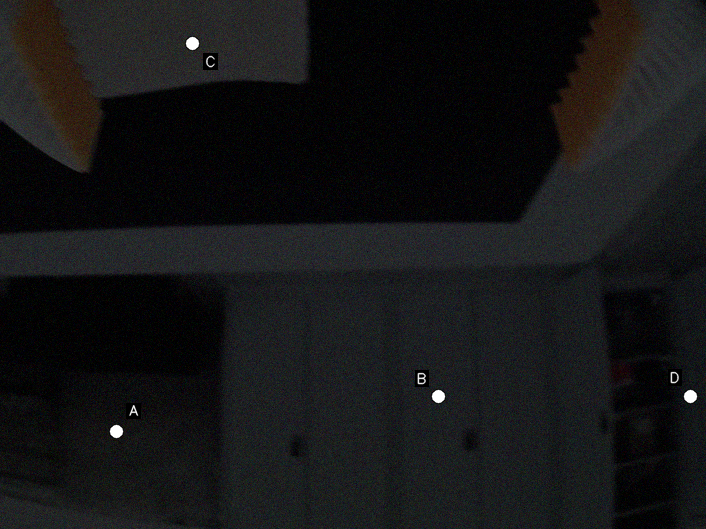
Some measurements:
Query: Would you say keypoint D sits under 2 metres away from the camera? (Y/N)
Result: N
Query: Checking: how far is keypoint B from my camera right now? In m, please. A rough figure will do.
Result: 3.3 metres
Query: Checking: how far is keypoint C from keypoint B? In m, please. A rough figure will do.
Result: 3.1 metres
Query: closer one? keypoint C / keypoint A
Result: keypoint C
